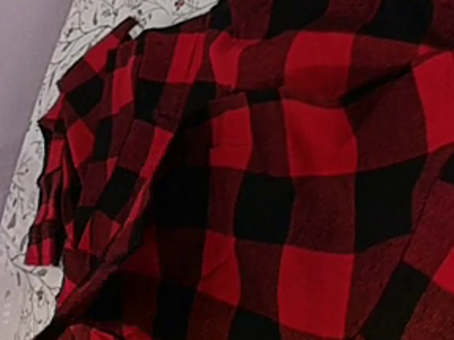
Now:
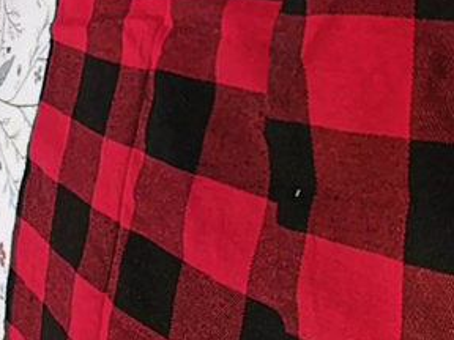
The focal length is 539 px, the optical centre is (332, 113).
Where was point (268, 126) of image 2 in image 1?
out of view
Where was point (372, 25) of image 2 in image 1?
out of view
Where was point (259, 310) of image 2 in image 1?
out of view
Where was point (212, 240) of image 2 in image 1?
out of view
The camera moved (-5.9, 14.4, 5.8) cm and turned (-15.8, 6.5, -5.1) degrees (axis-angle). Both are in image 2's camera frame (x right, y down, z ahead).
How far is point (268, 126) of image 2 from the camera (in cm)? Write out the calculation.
In image 1: out of view, so can't triangulate
Estimated depth ≈ 19.7 cm
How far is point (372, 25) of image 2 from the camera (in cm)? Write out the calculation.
In image 1: out of view, so can't triangulate
Estimated depth ≈ 16.8 cm
